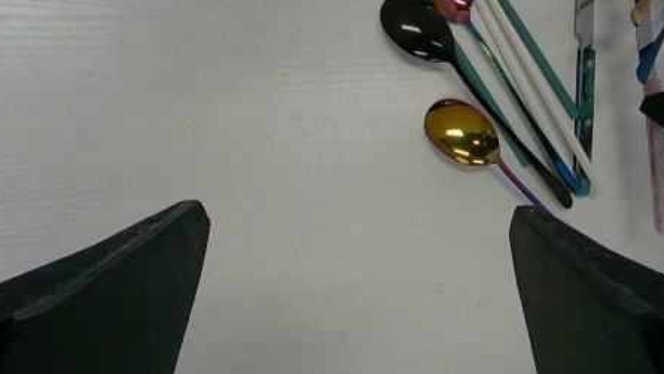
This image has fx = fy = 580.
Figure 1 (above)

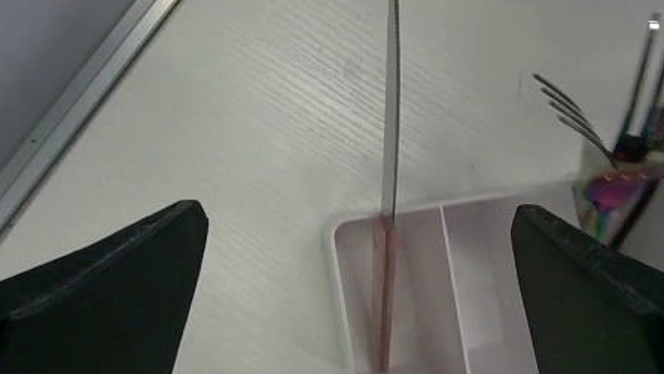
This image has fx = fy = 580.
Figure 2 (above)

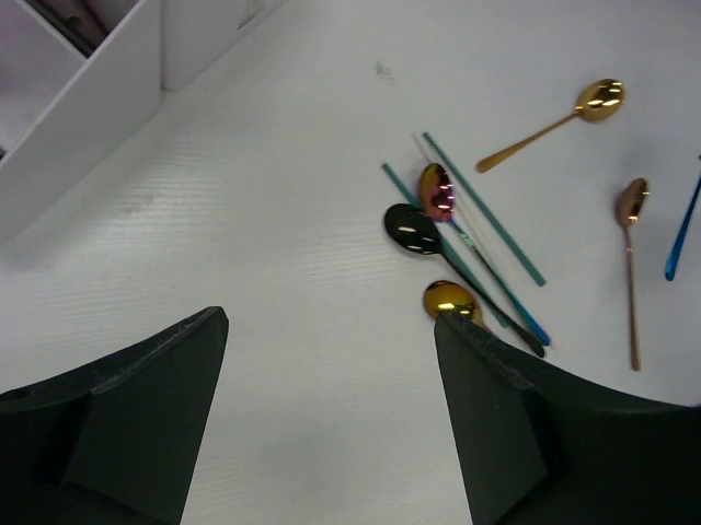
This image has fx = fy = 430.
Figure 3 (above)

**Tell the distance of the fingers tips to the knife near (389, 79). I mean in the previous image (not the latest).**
The gap from the gripper tips to the knife near (389, 79) is around 8.2in.

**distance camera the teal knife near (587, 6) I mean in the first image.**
The photo places the teal knife near (587, 6) at a depth of 17.8in.

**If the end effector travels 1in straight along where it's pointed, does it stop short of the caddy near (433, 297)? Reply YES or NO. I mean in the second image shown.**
YES.

